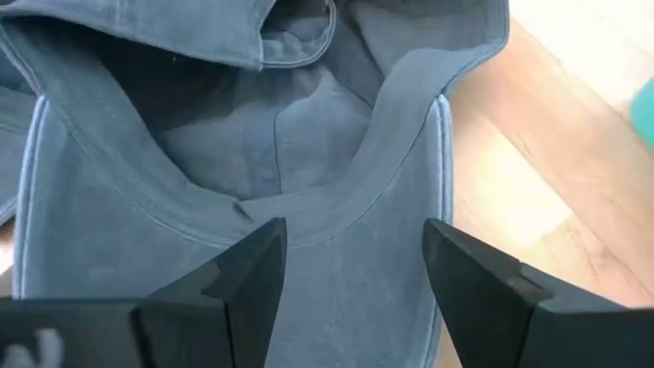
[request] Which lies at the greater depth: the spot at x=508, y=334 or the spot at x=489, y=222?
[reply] The spot at x=489, y=222 sits farther back.
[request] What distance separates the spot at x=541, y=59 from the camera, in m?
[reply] Close to 0.172m.
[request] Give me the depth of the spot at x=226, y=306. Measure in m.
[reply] Maybe 0.057m.
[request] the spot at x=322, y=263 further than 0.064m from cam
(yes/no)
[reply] yes
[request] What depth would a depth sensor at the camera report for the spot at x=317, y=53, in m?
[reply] 0.174m or so.
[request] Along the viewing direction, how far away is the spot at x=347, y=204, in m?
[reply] 0.144m.
